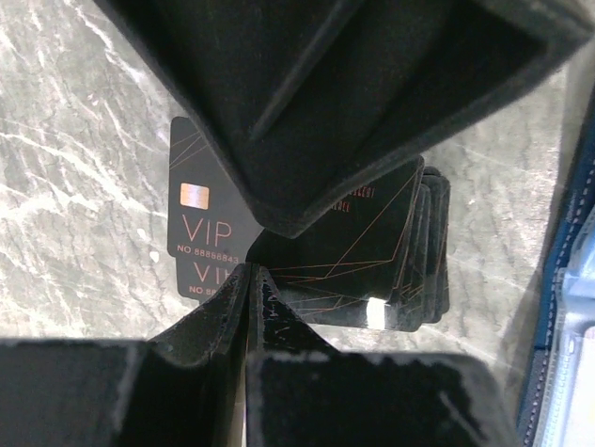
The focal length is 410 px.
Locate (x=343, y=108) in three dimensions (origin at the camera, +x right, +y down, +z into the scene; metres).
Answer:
(0.008, -0.020, 0.070)

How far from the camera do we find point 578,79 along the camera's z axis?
0.122 metres

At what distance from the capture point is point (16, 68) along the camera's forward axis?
150 millimetres

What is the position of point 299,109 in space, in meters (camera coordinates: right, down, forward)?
(0.000, -0.020, 0.073)

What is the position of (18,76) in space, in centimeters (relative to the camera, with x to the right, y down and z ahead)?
(-11.0, -5.8, 15.1)

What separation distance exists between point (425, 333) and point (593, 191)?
7.1 cm

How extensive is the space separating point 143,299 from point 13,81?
0.336ft

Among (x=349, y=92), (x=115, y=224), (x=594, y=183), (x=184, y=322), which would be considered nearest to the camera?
(x=349, y=92)

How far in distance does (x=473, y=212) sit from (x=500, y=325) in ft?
0.143

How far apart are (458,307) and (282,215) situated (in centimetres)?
8.6

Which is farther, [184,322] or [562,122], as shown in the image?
[562,122]

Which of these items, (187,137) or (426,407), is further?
(187,137)

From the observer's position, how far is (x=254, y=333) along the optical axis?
84mm

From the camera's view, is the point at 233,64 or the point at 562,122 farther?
the point at 562,122

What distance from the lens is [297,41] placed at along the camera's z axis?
0.061 metres

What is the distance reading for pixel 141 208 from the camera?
159 mm

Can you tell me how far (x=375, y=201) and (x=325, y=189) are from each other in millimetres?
56

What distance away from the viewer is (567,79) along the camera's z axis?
0.122 m

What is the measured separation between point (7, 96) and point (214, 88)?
0.132 meters

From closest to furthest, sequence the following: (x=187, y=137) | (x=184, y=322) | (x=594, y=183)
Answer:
(x=184, y=322) < (x=594, y=183) < (x=187, y=137)

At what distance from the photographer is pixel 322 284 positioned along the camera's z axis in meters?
0.151

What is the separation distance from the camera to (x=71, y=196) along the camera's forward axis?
0.163m

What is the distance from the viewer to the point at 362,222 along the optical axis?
14.1 cm
